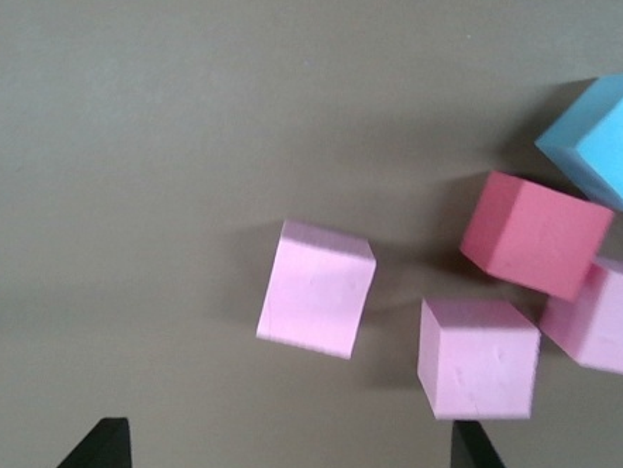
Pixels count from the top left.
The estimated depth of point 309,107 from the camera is 36.4 centimeters.
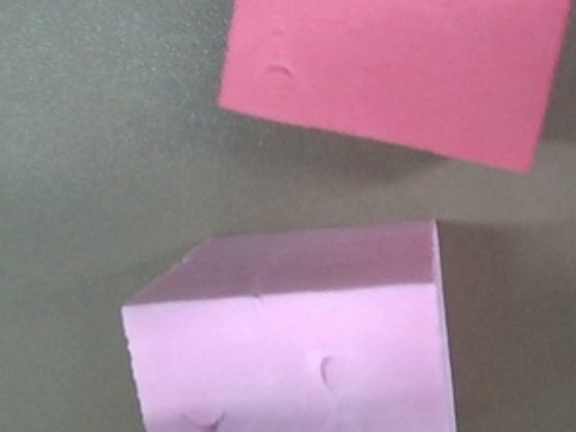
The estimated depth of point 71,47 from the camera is 20.9 centimeters.
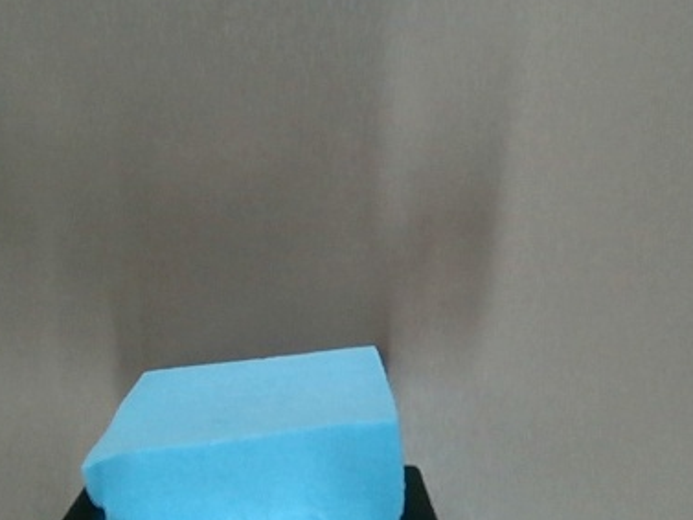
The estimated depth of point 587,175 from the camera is 18.1 centimeters.
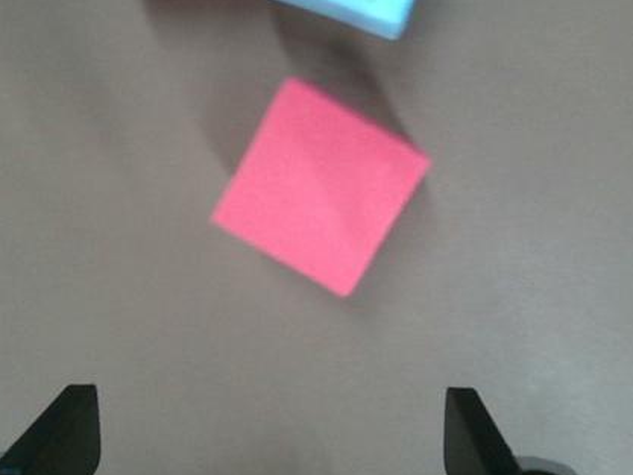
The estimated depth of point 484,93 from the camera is 26.0 centimeters.
